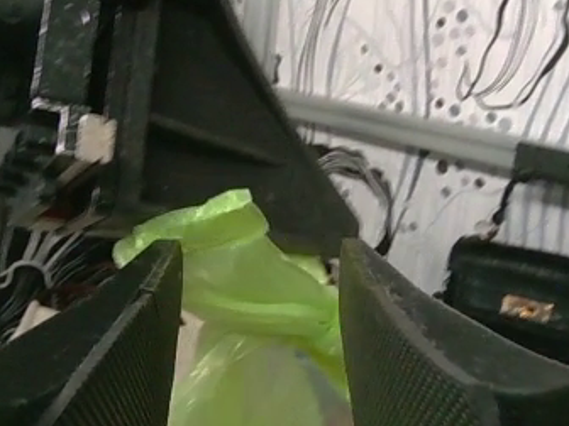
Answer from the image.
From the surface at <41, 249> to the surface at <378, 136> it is 40.4 cm.
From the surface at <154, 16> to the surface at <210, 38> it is 2.8 cm.
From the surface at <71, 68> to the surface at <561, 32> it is 60.3 cm.
